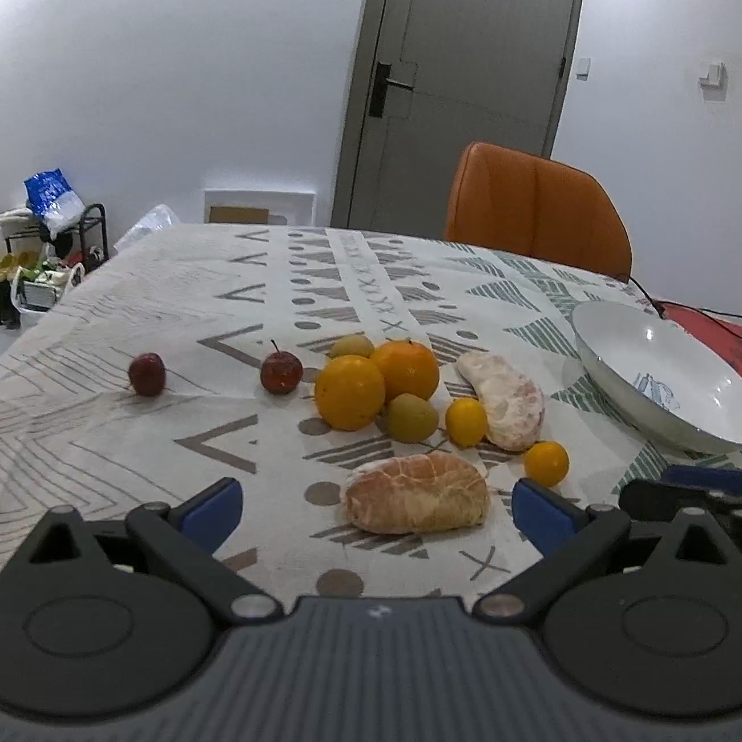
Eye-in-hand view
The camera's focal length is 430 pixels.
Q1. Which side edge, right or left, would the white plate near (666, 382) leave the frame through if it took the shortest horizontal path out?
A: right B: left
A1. A

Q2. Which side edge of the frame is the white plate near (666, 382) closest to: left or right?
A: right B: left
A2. A

